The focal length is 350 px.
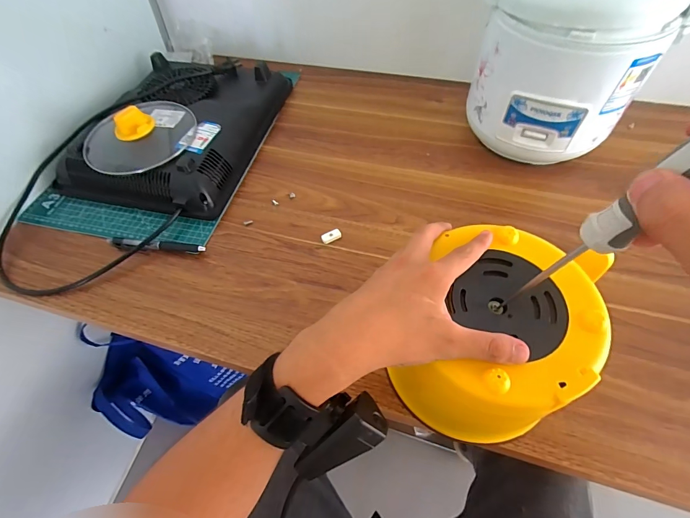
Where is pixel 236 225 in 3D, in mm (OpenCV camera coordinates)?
(-152, -47, 486)

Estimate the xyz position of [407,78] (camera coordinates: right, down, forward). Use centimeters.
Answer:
(12.5, -36.2, 69.8)

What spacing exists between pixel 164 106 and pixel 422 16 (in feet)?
1.619

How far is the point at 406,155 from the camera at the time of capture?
21.87 inches

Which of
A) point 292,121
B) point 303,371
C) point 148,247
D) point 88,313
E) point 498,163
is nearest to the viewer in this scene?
point 303,371

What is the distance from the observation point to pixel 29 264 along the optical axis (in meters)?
0.464

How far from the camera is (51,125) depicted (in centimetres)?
55.6

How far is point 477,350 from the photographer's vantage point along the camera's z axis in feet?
0.762

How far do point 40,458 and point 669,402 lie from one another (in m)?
0.984

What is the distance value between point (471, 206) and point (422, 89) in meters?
0.304

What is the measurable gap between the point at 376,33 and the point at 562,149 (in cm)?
43.6

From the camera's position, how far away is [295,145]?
0.581m

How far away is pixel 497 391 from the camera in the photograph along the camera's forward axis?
0.231 metres

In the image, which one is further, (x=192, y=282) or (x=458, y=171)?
(x=458, y=171)

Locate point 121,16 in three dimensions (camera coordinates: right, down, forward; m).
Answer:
(-0.399, -0.432, 0.620)

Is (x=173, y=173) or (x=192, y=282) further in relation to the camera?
(x=173, y=173)

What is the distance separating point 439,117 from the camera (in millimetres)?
596

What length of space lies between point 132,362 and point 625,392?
90.6 centimetres

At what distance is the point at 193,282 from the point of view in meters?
0.432

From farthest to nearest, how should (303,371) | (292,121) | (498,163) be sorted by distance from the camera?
(292,121) → (498,163) → (303,371)

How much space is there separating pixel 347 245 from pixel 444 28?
0.485 metres

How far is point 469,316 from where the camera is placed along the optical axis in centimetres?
27.2

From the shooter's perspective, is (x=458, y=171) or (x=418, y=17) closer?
(x=458, y=171)
